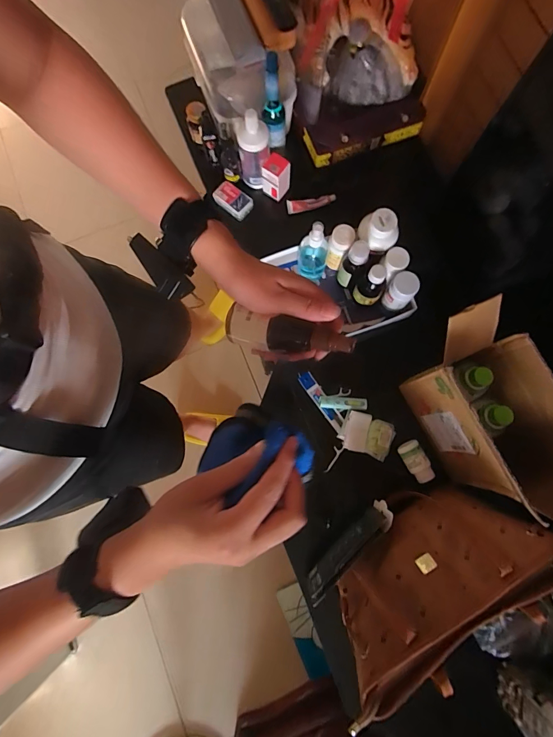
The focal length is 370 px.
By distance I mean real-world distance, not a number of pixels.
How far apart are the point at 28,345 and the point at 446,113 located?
0.86m

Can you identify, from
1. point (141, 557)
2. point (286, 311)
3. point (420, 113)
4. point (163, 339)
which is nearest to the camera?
point (141, 557)

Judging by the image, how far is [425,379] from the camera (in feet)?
1.96

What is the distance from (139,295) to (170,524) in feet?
1.33

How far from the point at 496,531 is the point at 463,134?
708 millimetres

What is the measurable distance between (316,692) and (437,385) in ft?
3.41

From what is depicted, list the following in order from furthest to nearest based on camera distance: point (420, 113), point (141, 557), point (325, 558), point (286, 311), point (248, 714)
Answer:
point (248, 714) > point (420, 113) > point (325, 558) > point (286, 311) > point (141, 557)

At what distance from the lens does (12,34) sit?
0.791 feet

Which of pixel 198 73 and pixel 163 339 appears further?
pixel 198 73

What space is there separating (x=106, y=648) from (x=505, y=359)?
1.52 m

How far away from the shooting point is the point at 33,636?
0.27m

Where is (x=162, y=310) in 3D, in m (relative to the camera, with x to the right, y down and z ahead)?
(-0.180, -0.092, 0.584)

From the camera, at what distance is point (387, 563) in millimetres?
582

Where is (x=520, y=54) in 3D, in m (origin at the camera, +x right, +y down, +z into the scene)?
(0.378, -0.487, 0.569)

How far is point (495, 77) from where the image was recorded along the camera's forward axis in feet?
2.04

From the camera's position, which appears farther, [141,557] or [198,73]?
[198,73]

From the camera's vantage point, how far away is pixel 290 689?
1.10m

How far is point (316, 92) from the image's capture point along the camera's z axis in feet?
2.50

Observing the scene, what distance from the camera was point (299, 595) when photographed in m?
1.11

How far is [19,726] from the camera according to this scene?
1.18 metres

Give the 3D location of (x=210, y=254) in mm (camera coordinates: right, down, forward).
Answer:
(-59, -102, 327)

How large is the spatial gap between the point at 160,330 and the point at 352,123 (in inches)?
23.67

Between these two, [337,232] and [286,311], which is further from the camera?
[337,232]
